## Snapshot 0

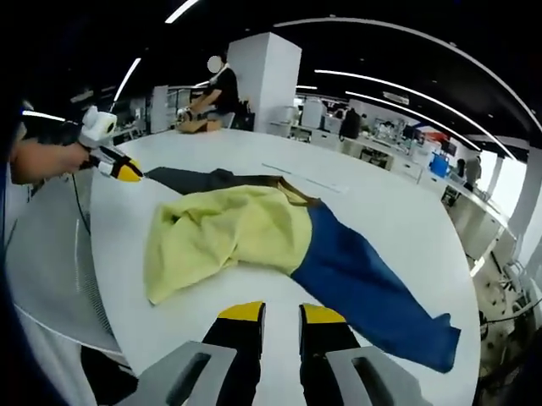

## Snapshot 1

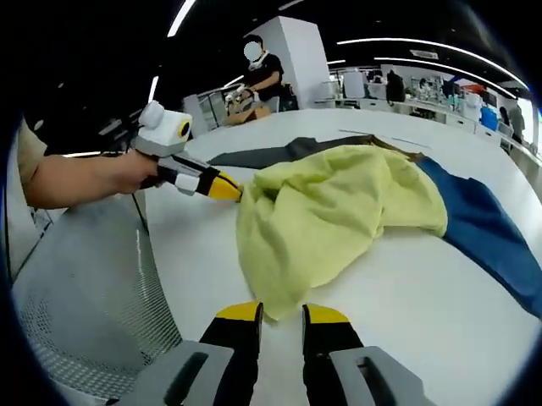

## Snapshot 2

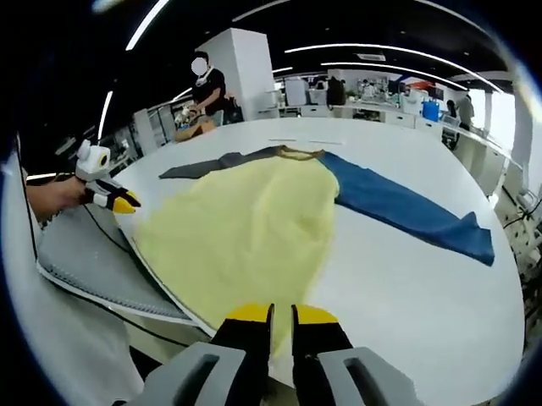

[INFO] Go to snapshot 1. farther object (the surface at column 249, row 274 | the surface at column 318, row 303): surface at column 249, row 274
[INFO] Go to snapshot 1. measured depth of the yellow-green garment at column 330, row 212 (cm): 15.7
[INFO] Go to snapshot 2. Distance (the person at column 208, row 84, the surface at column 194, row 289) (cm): 182.1
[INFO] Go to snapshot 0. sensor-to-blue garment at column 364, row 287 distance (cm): 22.0
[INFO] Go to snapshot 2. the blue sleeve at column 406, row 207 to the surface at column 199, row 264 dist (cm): 31.3
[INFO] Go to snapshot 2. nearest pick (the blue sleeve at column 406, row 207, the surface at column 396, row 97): blue sleeve at column 406, row 207
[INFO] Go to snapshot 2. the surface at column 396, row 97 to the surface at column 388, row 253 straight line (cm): 603.4
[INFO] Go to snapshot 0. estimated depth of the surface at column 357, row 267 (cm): 24.1
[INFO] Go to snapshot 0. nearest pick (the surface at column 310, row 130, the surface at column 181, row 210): surface at column 181, row 210
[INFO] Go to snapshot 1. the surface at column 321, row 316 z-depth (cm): 9.0
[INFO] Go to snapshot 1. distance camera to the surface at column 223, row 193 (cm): 24.2
